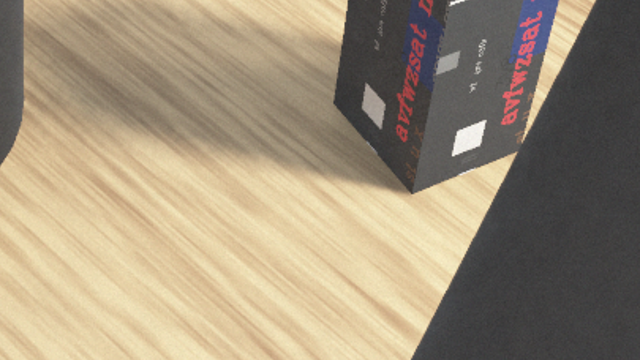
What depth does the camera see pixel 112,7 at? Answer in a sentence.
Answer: Its depth is about 34.7 in.
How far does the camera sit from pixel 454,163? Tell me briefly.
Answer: 31.8 in or so.
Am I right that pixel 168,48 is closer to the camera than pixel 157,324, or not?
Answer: no
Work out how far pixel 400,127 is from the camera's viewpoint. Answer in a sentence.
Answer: The depth is 31.1 in.
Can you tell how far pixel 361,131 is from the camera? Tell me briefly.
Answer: Estimated at 32.6 in.
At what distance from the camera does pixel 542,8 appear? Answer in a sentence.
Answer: It's 29.8 in away.
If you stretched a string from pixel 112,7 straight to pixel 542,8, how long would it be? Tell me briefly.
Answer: About 9.9 in.
